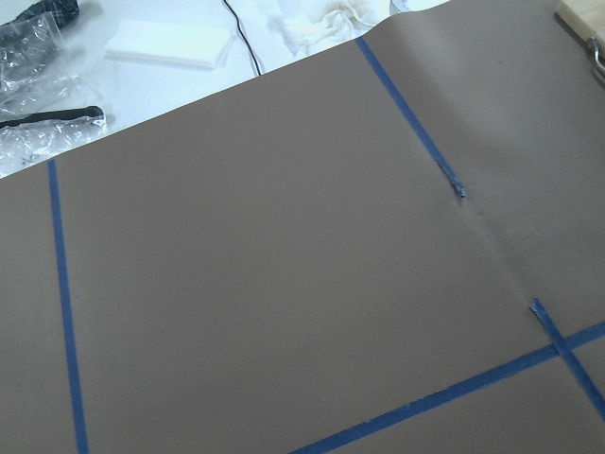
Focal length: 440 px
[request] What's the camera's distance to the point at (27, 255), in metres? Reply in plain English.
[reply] Looking through the camera, the point at (27, 255) is about 0.474 m away.
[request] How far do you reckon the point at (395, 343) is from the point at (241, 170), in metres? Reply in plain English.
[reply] The segment joining the point at (395, 343) and the point at (241, 170) has a length of 0.240 m.
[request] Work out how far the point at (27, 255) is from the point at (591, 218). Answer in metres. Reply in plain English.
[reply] The real-world distance between the point at (27, 255) and the point at (591, 218) is approximately 0.563 m.
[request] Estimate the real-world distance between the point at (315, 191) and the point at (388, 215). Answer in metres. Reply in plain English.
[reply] The distance separating the point at (315, 191) and the point at (388, 215) is roughly 0.078 m.
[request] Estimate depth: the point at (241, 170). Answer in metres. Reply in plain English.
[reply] Looking through the camera, the point at (241, 170) is about 0.477 m away.
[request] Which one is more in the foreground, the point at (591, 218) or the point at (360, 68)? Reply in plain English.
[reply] Of the point at (591, 218) and the point at (360, 68), the shallower in depth is the point at (591, 218).
